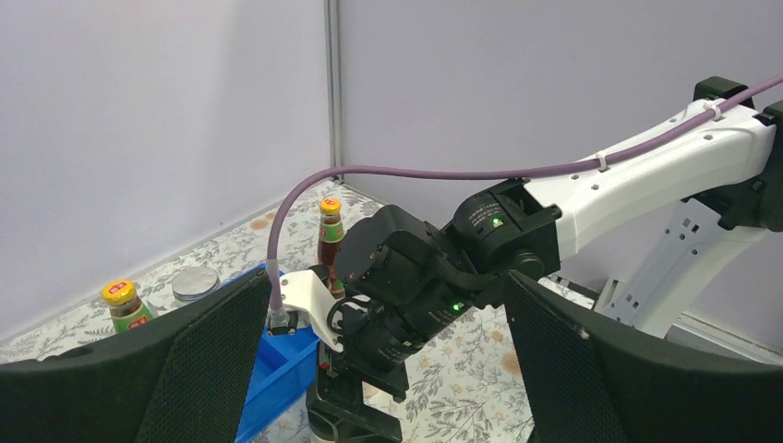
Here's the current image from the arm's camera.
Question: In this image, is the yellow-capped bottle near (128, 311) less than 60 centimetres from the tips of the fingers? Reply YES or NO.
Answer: YES

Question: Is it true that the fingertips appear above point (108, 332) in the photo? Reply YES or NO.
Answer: YES

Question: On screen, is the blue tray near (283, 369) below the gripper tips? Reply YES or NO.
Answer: YES

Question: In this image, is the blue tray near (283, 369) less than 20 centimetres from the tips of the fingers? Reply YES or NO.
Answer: NO

